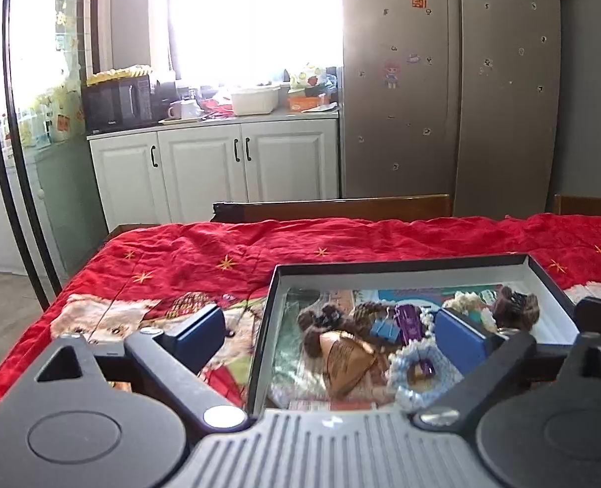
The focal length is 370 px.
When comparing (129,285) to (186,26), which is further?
(186,26)

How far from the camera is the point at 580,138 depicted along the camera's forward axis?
3.753ft

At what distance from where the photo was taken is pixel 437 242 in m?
0.529

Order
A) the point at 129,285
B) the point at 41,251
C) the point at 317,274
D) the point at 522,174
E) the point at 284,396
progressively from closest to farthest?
the point at 284,396, the point at 317,274, the point at 129,285, the point at 522,174, the point at 41,251

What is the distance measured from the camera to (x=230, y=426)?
0.199 ft

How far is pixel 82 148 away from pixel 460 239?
2.120 meters

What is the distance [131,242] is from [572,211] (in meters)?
0.864

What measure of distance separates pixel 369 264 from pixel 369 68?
1.027 metres

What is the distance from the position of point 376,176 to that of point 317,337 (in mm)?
1151

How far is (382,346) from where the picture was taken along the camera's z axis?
336mm

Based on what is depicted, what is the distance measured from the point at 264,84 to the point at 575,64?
4.857 ft

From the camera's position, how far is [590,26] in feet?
3.004

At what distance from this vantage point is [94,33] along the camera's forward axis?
5.753 feet

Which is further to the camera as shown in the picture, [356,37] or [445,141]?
[445,141]

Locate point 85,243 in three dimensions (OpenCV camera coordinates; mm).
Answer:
(-1326, 17, 2003)

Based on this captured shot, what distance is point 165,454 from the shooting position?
51mm

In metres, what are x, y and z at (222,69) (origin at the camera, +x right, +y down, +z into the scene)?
(-0.486, -1.027, 2.004)

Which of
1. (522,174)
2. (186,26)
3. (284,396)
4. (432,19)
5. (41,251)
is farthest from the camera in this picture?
(186,26)

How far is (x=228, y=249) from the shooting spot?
1.749 ft

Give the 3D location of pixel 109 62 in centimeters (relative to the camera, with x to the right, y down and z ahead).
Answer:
(-122.4, -109.8, 188.7)

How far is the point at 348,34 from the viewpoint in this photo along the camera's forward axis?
1.152 metres

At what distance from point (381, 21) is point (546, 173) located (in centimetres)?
93.9

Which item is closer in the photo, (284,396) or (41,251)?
(284,396)
